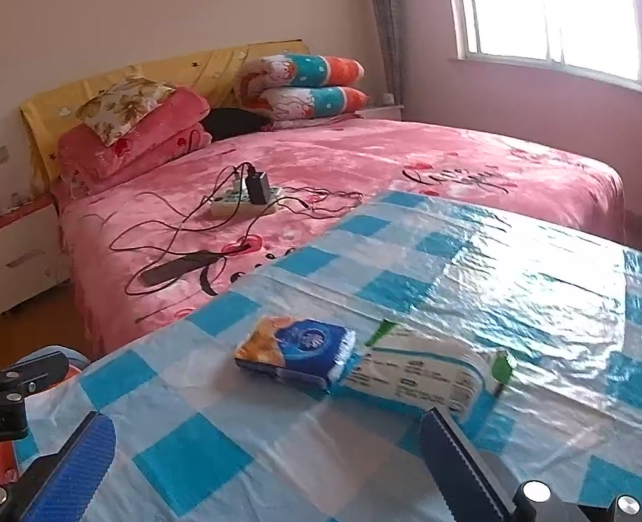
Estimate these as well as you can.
direct distance the blue-checked table located at (206,455)–the spot at pixel (497,361) = 18.1 cm
the spot at pixel (183,305) z-depth = 51.1 cm
the blue-checked table located at (206,455) range from camera = 19.1 cm
